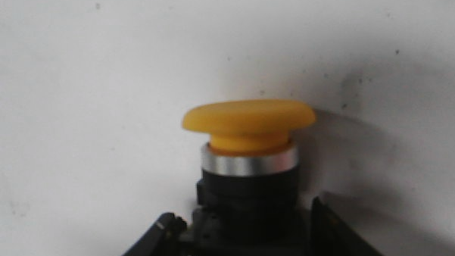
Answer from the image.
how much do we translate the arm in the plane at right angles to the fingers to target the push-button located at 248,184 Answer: 0.1 cm to the left / 2.4 cm up
